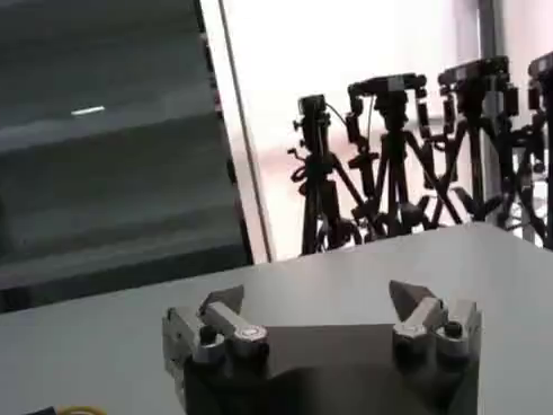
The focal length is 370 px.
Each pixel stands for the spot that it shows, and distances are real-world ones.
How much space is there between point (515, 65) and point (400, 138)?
800 millimetres

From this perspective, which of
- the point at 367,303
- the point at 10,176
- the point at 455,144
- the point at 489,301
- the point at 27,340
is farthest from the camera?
the point at 10,176

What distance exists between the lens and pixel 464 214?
53.51 inches

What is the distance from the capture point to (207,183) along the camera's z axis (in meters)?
1.39

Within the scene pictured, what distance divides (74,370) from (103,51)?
4.141 feet

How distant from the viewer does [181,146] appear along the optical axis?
136.6 cm

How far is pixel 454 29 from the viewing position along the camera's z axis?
1508 mm

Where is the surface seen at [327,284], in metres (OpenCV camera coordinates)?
(0.063, 0.096, 0.459)

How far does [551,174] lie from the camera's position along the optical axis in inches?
44.75

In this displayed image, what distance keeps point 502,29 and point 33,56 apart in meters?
1.78

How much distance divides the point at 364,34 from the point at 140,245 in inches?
46.16

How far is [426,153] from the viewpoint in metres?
1.21

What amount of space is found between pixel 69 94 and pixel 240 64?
618 mm

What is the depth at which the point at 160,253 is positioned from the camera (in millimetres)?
1056

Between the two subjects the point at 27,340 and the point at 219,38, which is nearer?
the point at 27,340

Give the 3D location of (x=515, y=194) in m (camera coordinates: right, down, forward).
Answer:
(0.764, -0.042, 1.126)

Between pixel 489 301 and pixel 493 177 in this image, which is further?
pixel 493 177

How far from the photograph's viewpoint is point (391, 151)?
1171 millimetres

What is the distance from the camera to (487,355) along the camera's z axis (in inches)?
10.84

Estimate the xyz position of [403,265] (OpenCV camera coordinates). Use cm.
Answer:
(16.3, 7.4, 46.5)

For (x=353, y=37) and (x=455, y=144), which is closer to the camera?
(x=455, y=144)

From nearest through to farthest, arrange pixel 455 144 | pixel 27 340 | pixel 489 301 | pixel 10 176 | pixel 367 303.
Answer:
pixel 489 301 < pixel 367 303 < pixel 27 340 < pixel 455 144 < pixel 10 176

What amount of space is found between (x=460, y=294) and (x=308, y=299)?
165 mm
